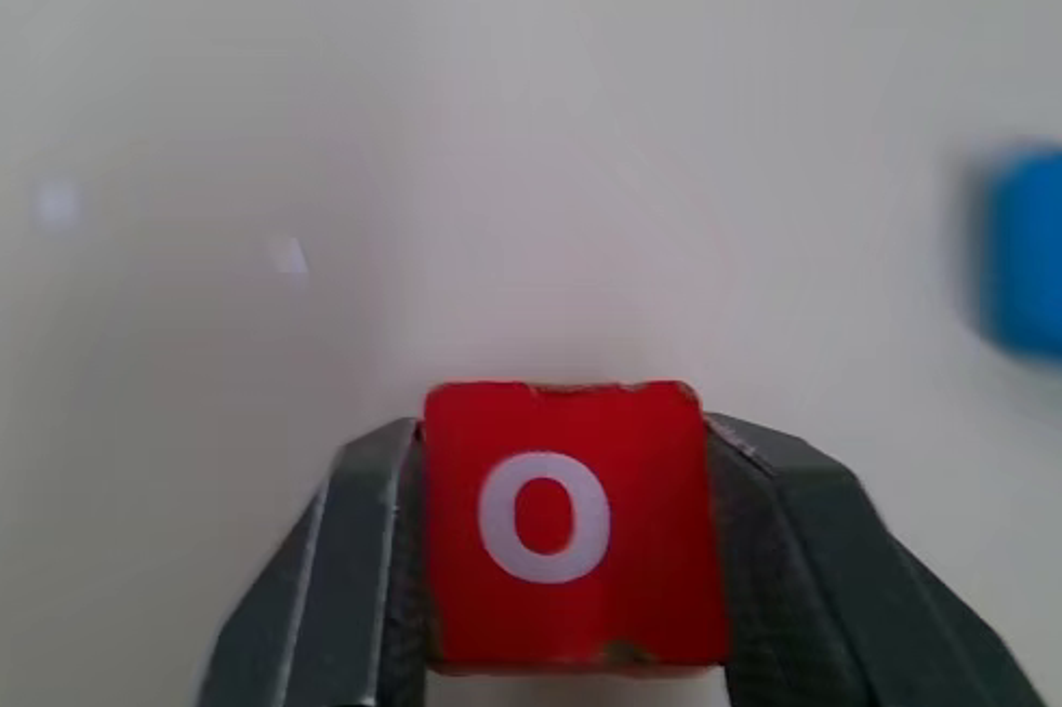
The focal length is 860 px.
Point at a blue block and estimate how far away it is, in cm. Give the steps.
Position in the image: (1052, 256)
Edges: (1045, 148), (1045, 359)
Size in the image = 359 - 148 = 211 px
Physical size ≈ 3.0 cm
Depth = focal length * physical size / size in the image = 860 * 3.0 / 211 = 12.2 cm
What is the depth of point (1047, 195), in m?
0.114
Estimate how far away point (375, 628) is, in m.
0.065
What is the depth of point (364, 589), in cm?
6.8
